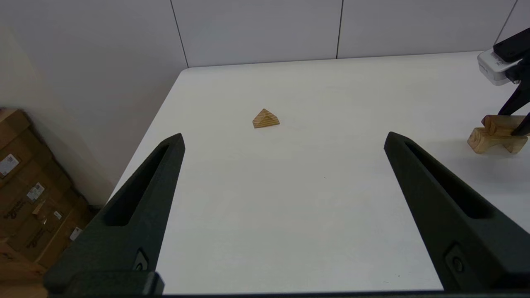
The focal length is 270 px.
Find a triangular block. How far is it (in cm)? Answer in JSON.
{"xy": [266, 119], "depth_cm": 49.3}
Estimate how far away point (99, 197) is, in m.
1.218
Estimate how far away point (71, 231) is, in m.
1.148
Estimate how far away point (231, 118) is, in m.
0.523
